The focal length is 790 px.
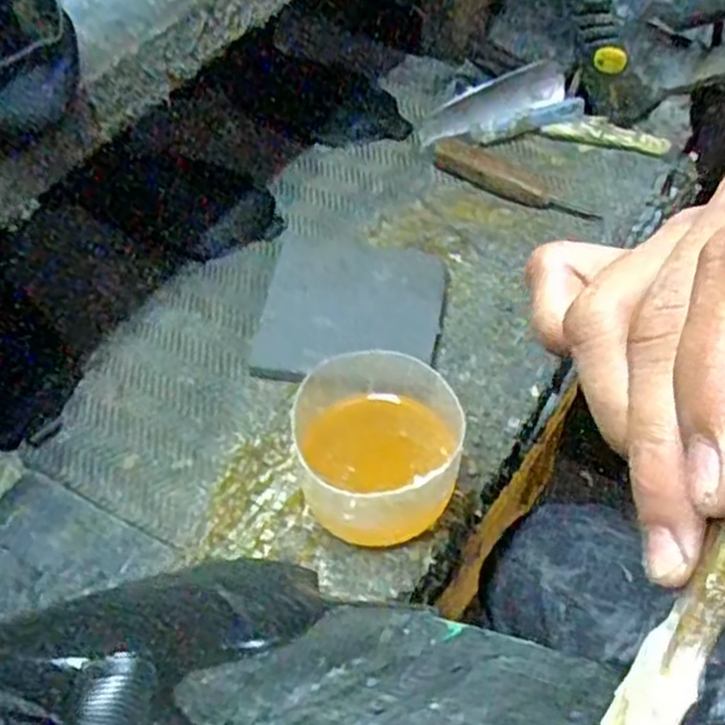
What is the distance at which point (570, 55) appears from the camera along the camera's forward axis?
665 millimetres

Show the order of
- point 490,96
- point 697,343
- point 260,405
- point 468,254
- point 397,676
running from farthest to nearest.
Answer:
point 490,96 → point 468,254 → point 260,405 → point 397,676 → point 697,343

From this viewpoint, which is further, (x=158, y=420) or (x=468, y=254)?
(x=468, y=254)

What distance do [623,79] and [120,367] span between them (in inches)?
18.48

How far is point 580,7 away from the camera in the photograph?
629 millimetres

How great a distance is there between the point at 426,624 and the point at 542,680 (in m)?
0.050

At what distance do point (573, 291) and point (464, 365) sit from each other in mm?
329

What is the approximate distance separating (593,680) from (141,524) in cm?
36.0

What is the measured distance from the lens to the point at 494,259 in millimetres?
586

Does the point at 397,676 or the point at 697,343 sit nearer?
the point at 697,343

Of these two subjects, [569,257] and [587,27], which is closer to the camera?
[569,257]

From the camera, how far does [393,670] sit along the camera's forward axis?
204 mm

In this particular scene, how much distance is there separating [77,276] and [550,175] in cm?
36.2

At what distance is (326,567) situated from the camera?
457 millimetres

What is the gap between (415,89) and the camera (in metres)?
0.727

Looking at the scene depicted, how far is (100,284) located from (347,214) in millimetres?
188

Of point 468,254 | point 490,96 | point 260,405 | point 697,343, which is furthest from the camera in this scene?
point 490,96

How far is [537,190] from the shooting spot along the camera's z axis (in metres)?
0.613

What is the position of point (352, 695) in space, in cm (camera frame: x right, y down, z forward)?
(-0.2, 8.2, 19.4)

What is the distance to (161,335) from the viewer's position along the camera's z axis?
569 mm

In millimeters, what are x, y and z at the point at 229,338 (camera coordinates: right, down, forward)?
(-89, -16, 558)

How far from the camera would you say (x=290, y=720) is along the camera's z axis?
18.7 cm

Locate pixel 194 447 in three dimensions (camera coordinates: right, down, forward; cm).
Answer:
(-10.4, 5.4, 51.3)
